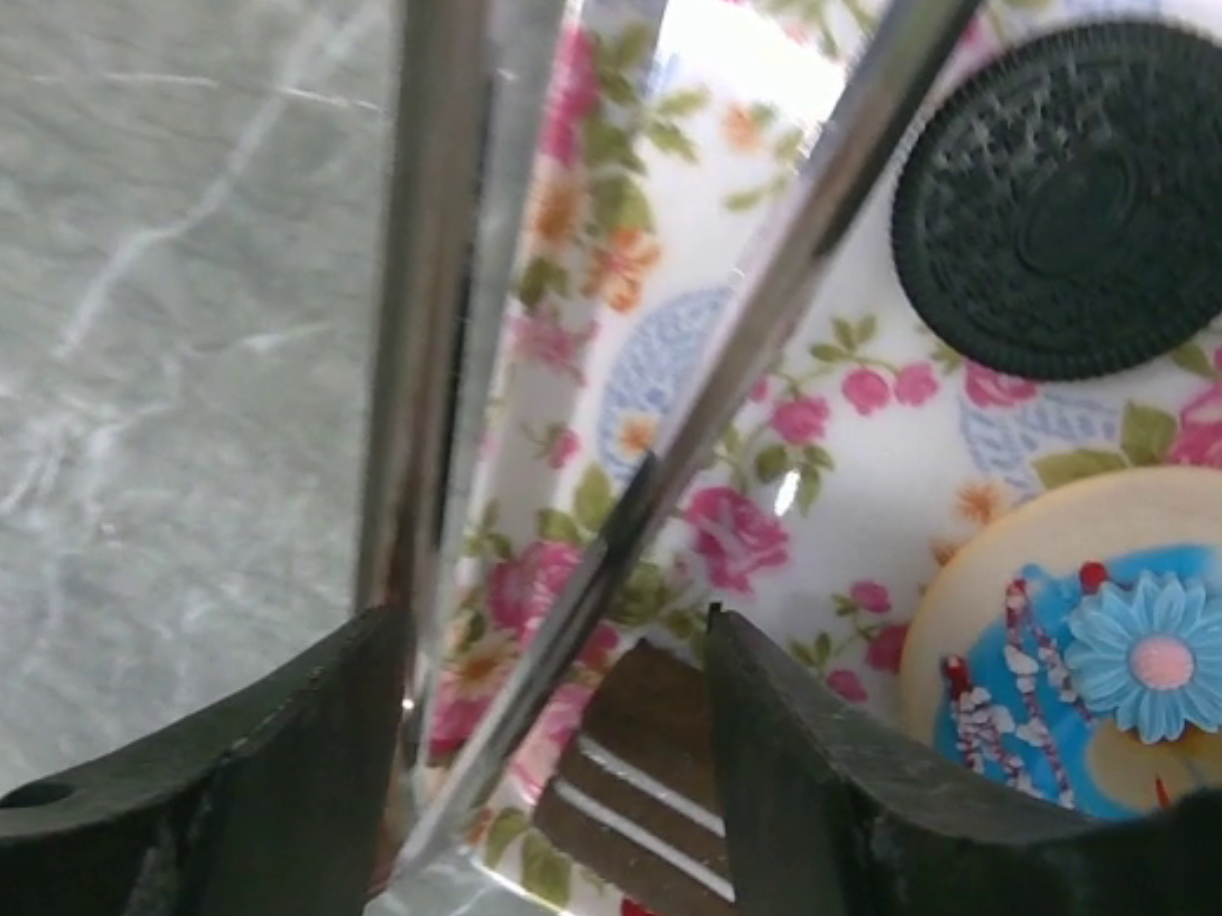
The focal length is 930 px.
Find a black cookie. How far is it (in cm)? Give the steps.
Pixel: (1091, 194)
Endpoints: (967, 77), (1209, 319)
Apparent size = √((1209 - 967)² + (319 - 77)²) = 342 px
Actual size ≈ 4.4 cm
Depth = focal length × actual size / apparent size = 930 × 4.4 / 342 = 12.0 cm
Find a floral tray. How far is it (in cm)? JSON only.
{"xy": [851, 446], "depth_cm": 15.2}
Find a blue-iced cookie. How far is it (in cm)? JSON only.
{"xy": [1098, 658], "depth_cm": 11.2}
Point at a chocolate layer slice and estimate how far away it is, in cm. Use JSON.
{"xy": [639, 775], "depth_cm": 15.8}
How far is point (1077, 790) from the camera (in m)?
0.122
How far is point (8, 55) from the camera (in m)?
0.204
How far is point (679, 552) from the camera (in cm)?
17.0
